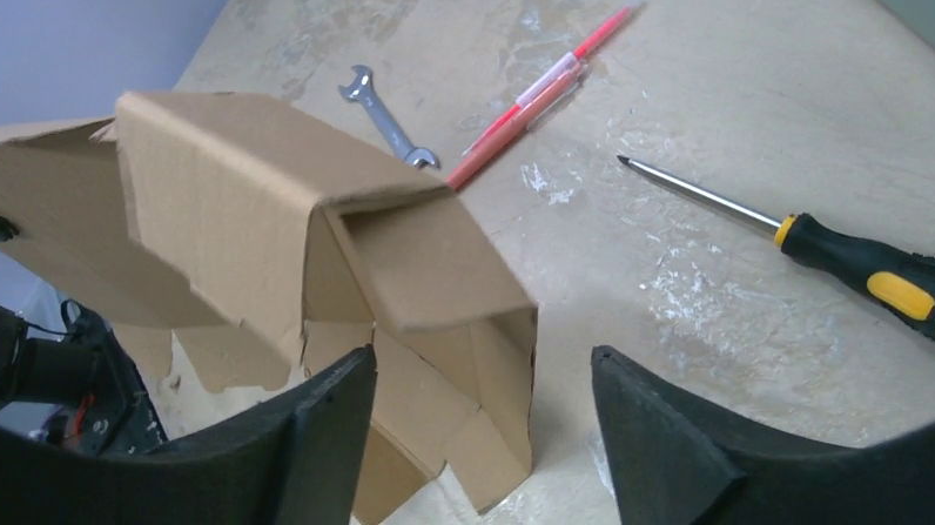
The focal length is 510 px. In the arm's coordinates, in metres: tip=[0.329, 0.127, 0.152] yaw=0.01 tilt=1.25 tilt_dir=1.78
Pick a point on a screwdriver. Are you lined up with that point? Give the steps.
Screwdriver: at (926, 287)
Spot straight below the gripper: (628, 389)
Gap right in the picture: about 0.124 m
Gap up in the picture: about 0.026 m
Picture right, in the arm's axes = (cos(yaw), sin(yaw)) = (cos(0.01), sin(0.01)) = (1.000, 0.010)
Picture up, in the arm's axes = (-sin(yaw), cos(yaw)) = (-0.010, 1.000)
Move = gap right * picture right + gap up * picture up = 0.124 * (1.000, 0.010) + 0.026 * (-0.010, 1.000) = (0.124, 0.027) m
New position = tip + move = (0.329, 0.127) + (0.124, 0.027) = (0.453, 0.154) m
Distance to move = sqrt(0.124^2 + 0.027^2) = 0.127 m
Lined up (within 0.02 m)? 0.127 >= 0.02, so no
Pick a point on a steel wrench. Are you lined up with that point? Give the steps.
Steel wrench: at (358, 93)
Spot straight below the gripper: (628, 389)
Gap right in the picture: about -0.214 m
Gap up in the picture: about 0.270 m
Picture right, in the arm's axes = (cos(yaw), sin(yaw)) = (cos(0.01), sin(0.01)) = (1.000, 0.010)
Picture up, in the arm's axes = (-sin(yaw), cos(yaw)) = (-0.010, 1.000)
Move = gap right * picture right + gap up * picture up = -0.214 * (1.000, 0.010) + 0.270 * (-0.010, 1.000) = (-0.217, 0.268) m
New position = tip + move = (0.329, 0.127) + (-0.217, 0.268) = (0.112, 0.395) m
Distance to move = sqrt((-0.217)^2 + 0.268^2) = 0.345 m
Lined up (within 0.02 m)? 0.345 >= 0.02, so no
